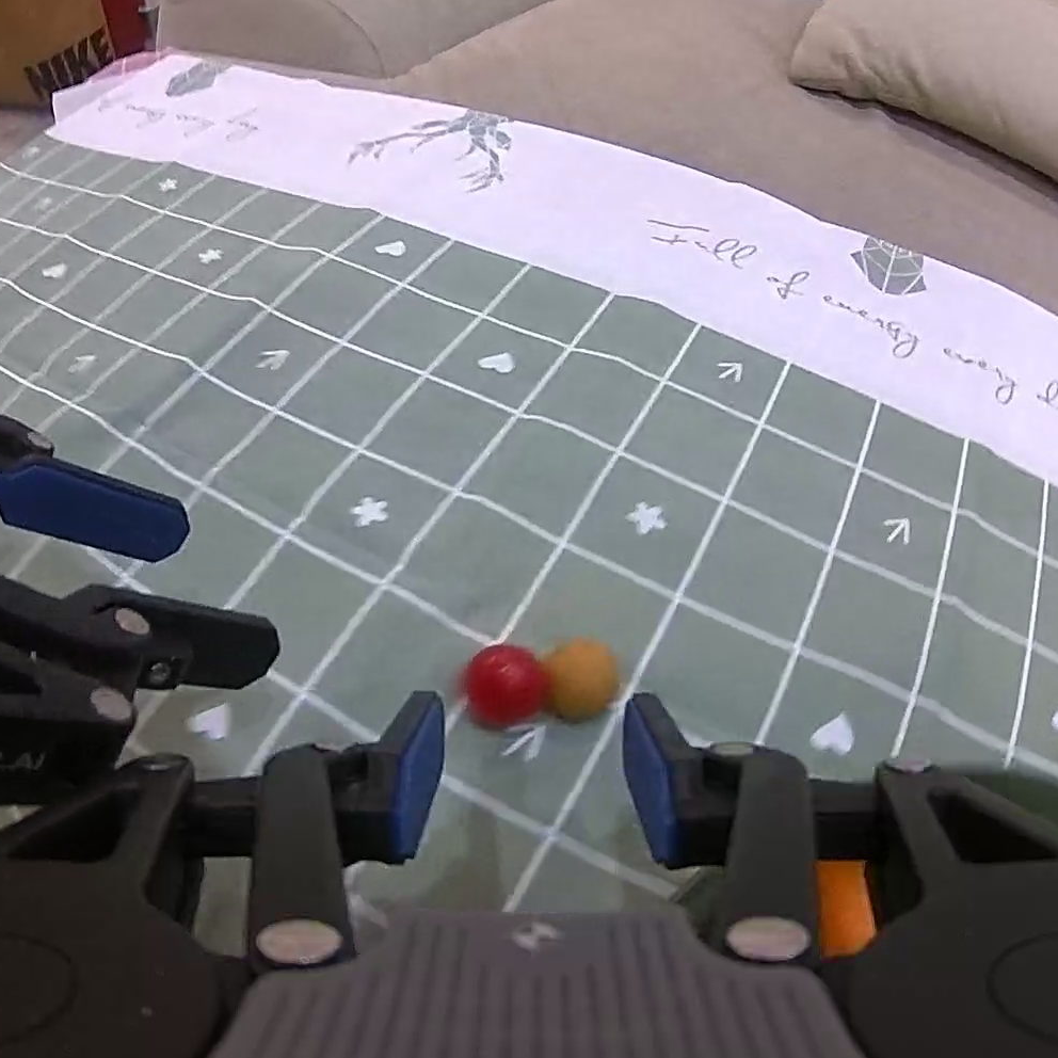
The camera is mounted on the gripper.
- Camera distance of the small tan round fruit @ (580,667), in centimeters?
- 25.1 centimeters.
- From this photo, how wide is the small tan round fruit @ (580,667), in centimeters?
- 2.3 centimeters.
